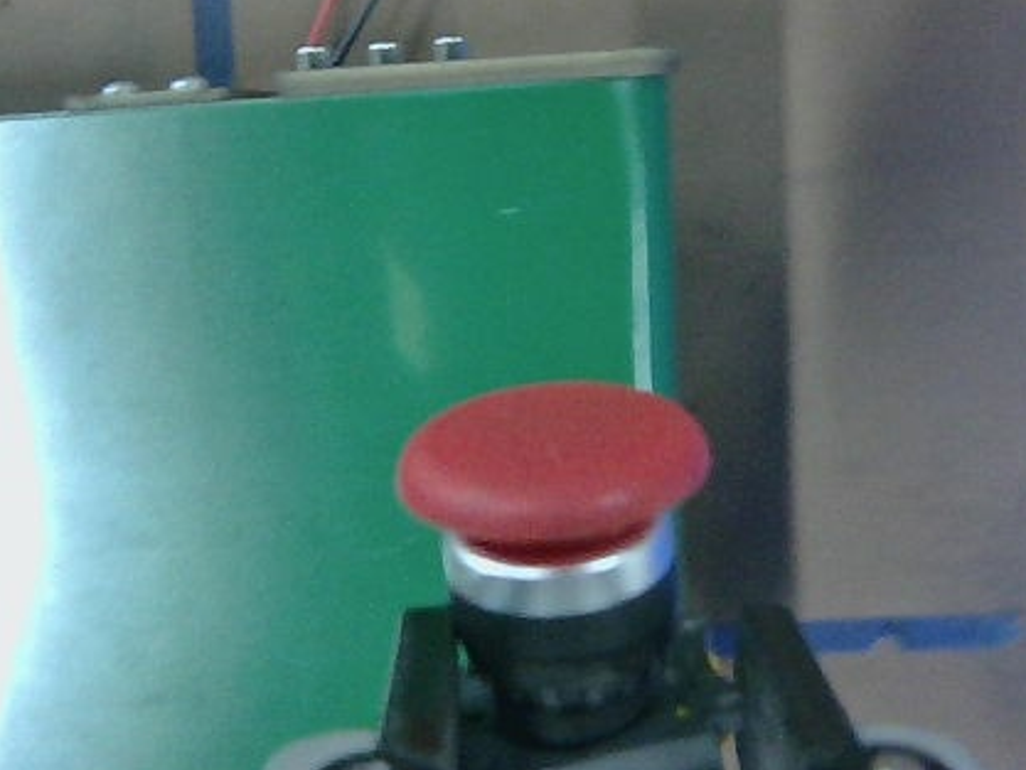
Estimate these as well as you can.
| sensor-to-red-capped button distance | 0.148 m |
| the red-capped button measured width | 0.041 m |
